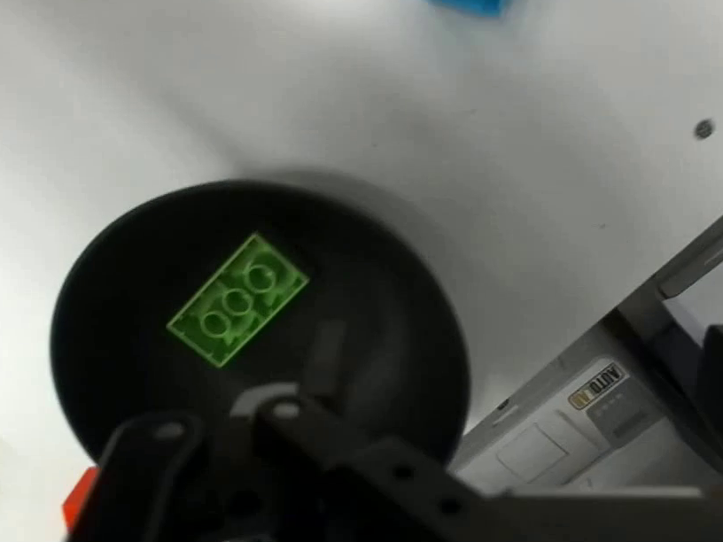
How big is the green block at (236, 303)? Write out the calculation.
Physical span ≈ 5.9 cm
Edge pixels: (192, 349), (283, 255)
Span in pixels = √((283 - 192)² + (349 - 255)²) = 131 px
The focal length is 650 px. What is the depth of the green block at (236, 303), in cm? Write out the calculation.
Distance from the camera = focal length · physical span / span in pixels = 650 · 5.9 / 131 = 29.3 cm
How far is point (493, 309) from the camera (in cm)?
31.9
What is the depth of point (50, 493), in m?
0.376
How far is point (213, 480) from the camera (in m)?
0.109
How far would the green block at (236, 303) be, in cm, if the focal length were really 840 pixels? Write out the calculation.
Distance from the camera = focal length · physical span / span in pixels = 840 · 5.9 / 131 = 37.8 cm
